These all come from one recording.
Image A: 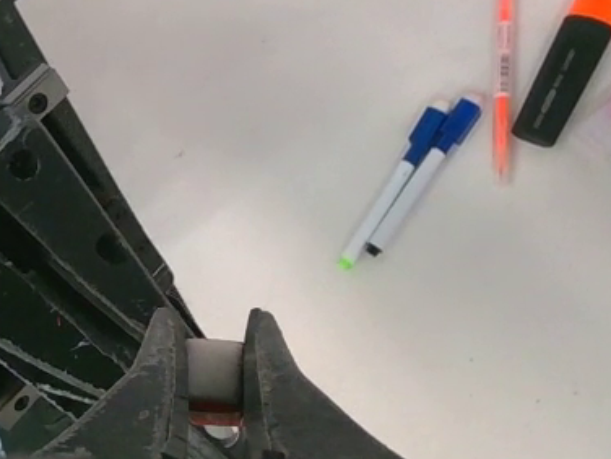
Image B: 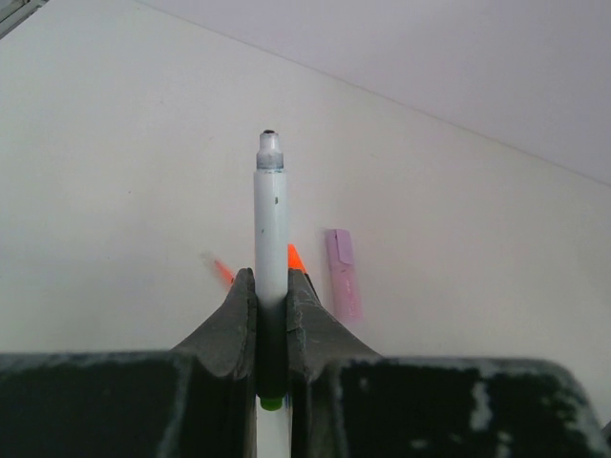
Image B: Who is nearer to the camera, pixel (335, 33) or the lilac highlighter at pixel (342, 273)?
The lilac highlighter at pixel (342, 273).

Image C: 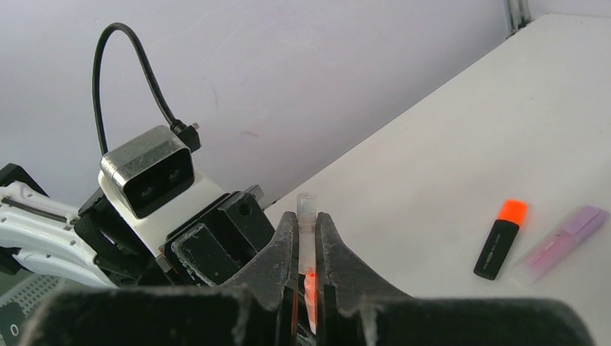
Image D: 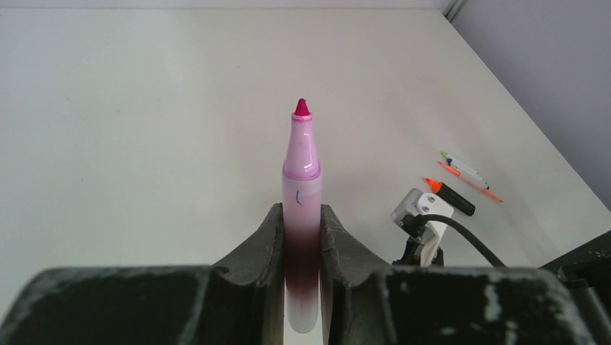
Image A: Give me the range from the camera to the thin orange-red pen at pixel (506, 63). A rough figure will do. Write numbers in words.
Forty-two centimetres.

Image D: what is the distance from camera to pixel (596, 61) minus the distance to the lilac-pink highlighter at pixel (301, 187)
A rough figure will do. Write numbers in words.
Fifty-four centimetres.

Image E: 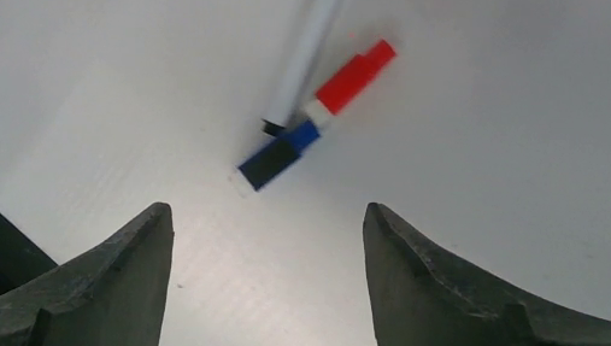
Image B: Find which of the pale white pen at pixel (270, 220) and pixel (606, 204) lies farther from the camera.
Pixel (606, 204).

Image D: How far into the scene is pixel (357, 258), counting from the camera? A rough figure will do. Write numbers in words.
Eight centimetres.

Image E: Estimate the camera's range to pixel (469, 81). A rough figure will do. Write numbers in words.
Twenty-one centimetres.

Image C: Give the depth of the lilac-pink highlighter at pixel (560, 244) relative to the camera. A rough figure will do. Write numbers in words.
Thirty-seven centimetres.

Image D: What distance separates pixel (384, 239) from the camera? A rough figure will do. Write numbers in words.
Forty-eight centimetres.

